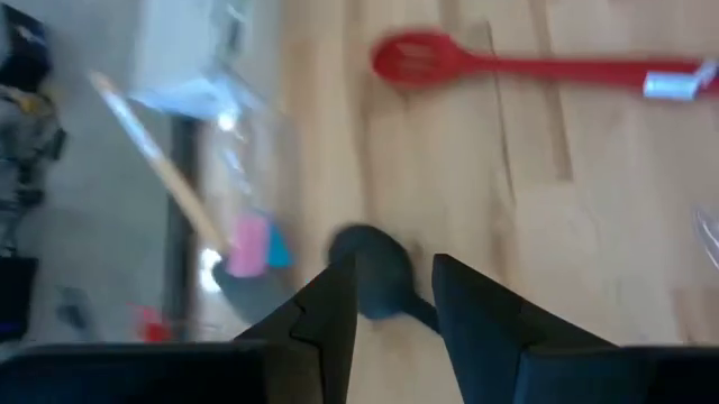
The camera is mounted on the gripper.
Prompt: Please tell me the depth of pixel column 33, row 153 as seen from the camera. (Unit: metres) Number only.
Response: 2.32

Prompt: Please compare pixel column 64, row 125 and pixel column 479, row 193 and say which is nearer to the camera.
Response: pixel column 479, row 193

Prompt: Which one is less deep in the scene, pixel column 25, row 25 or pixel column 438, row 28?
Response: pixel column 438, row 28

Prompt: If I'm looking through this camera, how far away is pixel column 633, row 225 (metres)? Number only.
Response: 0.25

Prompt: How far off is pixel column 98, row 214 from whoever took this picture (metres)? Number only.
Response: 2.00

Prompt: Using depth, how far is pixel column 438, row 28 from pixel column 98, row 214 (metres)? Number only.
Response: 2.27

